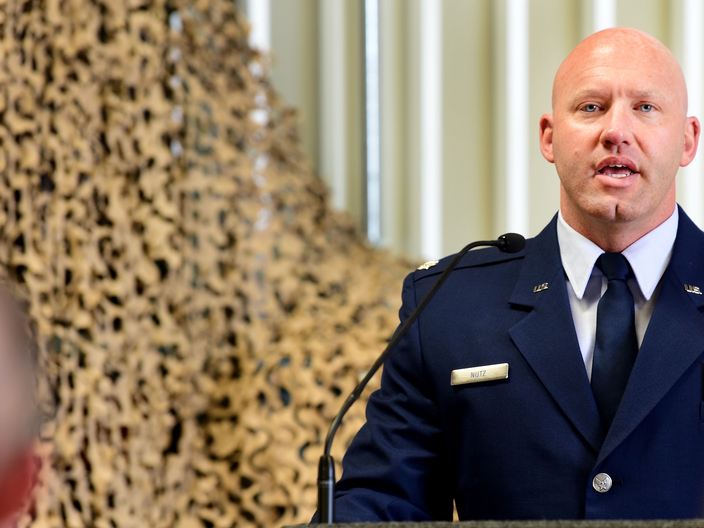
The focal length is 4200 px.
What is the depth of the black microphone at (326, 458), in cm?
440.4
